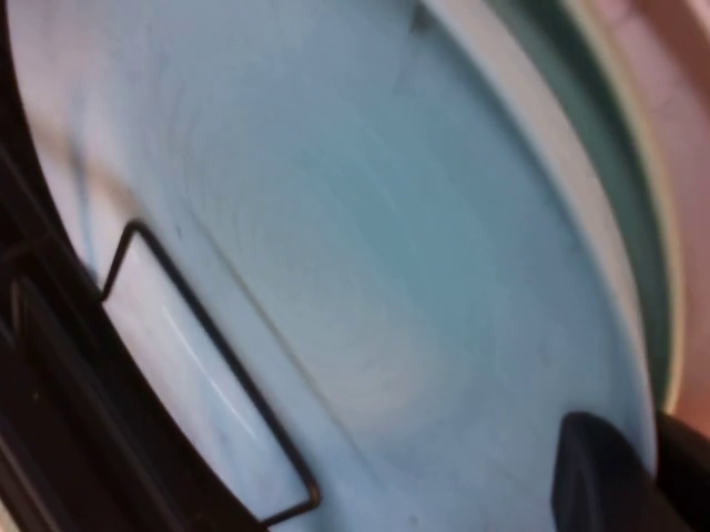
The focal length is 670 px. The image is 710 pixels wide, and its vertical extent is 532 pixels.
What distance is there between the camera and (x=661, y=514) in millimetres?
80

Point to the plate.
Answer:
(366,243)
